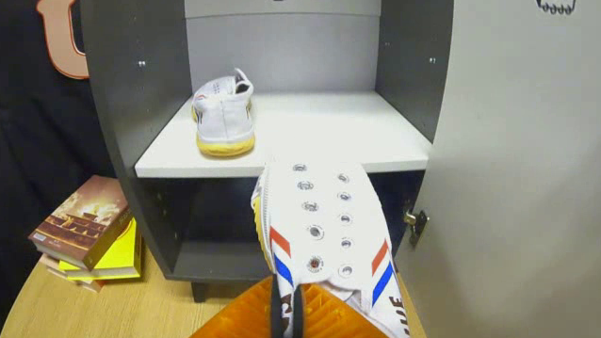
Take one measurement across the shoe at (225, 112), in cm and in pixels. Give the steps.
Physical span ≈ 6.2 cm
Edge pixels: (192, 113), (251, 112)
Span in the image = √((251 − 192)² + (113 − 112)²) = 59 px
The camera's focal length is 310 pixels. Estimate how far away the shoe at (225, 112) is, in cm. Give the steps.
Depth = focal length × physical span ÷ span in the image = 310 × 6.2 ÷ 59 = 32.6 cm
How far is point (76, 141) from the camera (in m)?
0.732
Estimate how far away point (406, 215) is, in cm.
39.3
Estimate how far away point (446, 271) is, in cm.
29.3
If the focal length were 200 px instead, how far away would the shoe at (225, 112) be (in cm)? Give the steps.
Depth = focal length × physical span ÷ span in the image = 200 × 6.2 ÷ 59 = 21.0 cm
